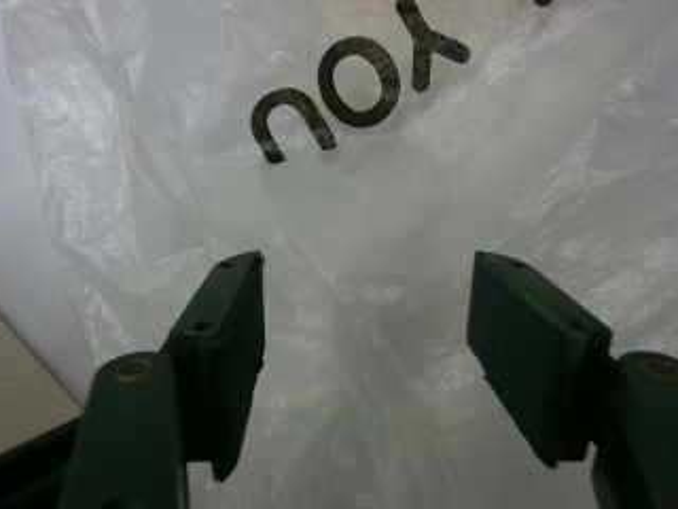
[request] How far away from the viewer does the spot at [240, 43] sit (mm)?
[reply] 183 mm
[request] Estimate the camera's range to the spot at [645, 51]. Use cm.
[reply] 14.4 cm
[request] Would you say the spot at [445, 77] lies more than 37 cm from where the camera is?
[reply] nope
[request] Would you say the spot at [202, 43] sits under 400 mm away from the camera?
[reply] yep
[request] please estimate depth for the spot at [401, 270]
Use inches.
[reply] 6.0 in
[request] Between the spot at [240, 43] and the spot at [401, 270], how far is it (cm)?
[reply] 11.2 cm
